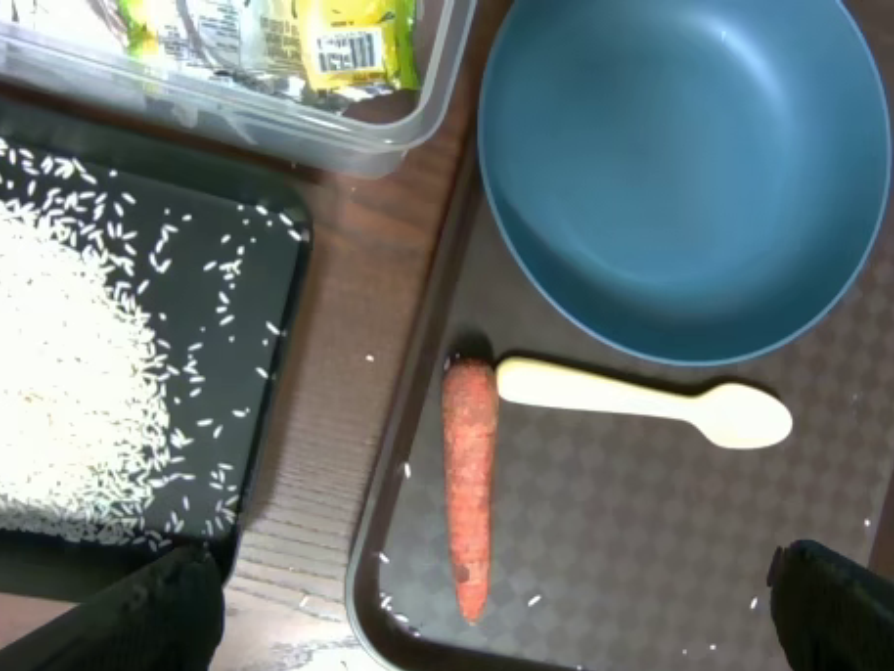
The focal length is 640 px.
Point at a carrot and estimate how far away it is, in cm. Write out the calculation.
Position in the image: (472, 402)
Edges: (470, 360), (470, 623)
Apparent size = 623 - 360 = 263 px
Real size ≈ 12.8 cm
Depth = focal length * real size / apparent size = 640 * 12.8 / 263 = 31.1 cm
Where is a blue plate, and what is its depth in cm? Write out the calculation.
Position in the image: (685, 130)
Edges: (486, 182), (889, 182)
Apparent size = 889 - 486 = 403 px
Real size ≈ 19.3 cm
Depth = focal length * real size / apparent size = 640 * 19.3 / 403 = 30.7 cm
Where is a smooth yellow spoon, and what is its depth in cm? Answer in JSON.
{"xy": [736, 413], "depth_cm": 33.2}
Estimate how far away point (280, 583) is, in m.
0.30
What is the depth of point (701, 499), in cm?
34.1
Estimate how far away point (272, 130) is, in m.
0.26
